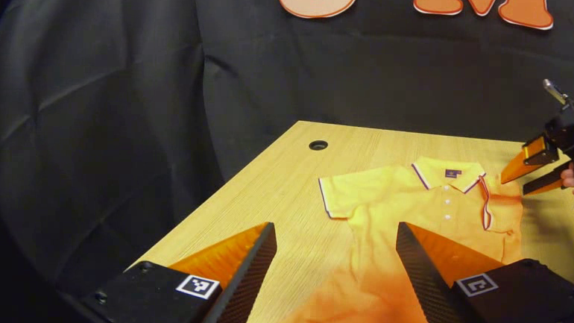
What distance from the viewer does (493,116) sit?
446 millimetres

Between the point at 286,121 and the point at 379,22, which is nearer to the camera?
the point at 379,22

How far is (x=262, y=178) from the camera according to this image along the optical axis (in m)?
0.57

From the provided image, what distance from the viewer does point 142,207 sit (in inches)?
28.77

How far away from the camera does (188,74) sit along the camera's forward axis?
0.74 m

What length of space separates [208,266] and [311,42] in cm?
69.3

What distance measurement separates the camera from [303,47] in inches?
25.32

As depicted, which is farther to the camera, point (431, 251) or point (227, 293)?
point (431, 251)

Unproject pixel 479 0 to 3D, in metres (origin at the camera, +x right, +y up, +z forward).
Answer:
(0.403, 0.386, 0.268)

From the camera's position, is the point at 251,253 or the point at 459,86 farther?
the point at 459,86

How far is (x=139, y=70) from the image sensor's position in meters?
0.59

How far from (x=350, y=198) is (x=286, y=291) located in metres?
0.24

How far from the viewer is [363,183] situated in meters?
0.48

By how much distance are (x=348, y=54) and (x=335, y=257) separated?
568mm

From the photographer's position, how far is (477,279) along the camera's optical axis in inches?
2.49

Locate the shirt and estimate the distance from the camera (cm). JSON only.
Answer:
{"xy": [379, 269], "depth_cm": 30.2}

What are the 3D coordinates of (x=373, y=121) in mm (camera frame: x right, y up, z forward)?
(262, 136, 677)

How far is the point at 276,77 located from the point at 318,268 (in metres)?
0.65
